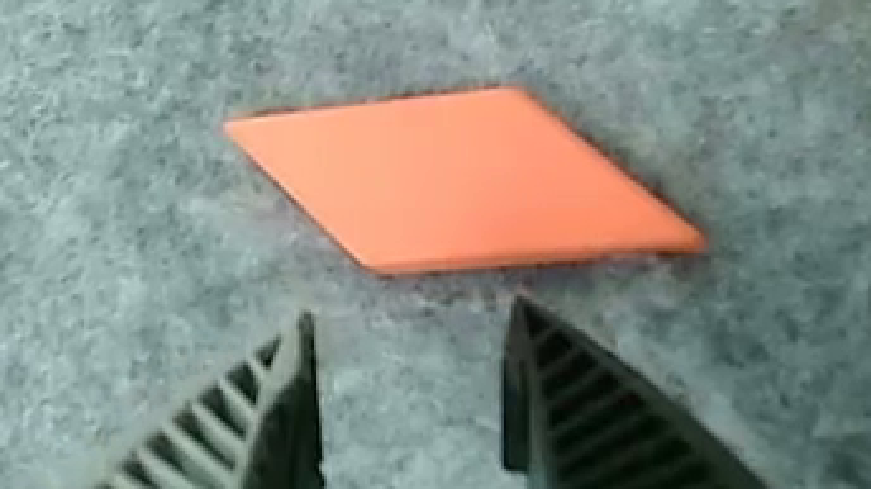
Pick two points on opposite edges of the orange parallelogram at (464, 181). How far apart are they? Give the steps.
Real span: about 2.5 cm
Endpoints: (458, 91), (470, 270)
Apparent span = sqrt((470 - 458)^2 + (270 - 91)^2) = 179 px
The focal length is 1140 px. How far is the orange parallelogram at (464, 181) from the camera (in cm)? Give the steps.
Distance from the camera = focal length * real span / apparent span = 1140 * 2.5 / 179 = 15.9 cm
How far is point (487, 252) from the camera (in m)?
0.154
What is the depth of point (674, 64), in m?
0.160
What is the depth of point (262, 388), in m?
0.112
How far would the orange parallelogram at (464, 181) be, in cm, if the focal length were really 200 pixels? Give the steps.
Distance from the camera = focal length * real span / apparent span = 200 * 2.5 / 179 = 2.8 cm
